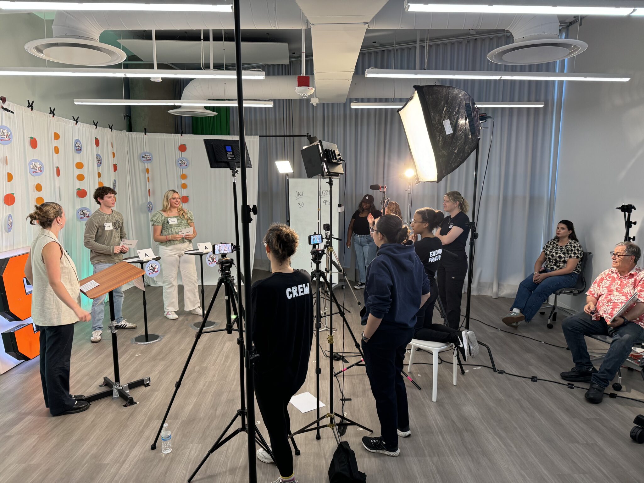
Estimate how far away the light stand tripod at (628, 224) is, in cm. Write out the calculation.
Endpoints: (624, 204), (633, 241)
Real size ≈ 35.5 cm
Size in pixels = √((633 - 624)² + (241 - 204)²) = 38 px
Focal length ≈ 410 px
Depth = focal length · real size / size in pixels = 410 · 35.5 / 38 = 383.0 cm
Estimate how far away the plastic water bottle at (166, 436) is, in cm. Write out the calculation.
Endpoints: (165, 423), (166, 454)
Real size ≈ 17.7 cm
Size in pixels = √((166 - 165)² + (454 - 423)²) = 31 px
Depth = focal length · real size / size in pixels = 410 · 17.7 / 31 = 234.1 cm
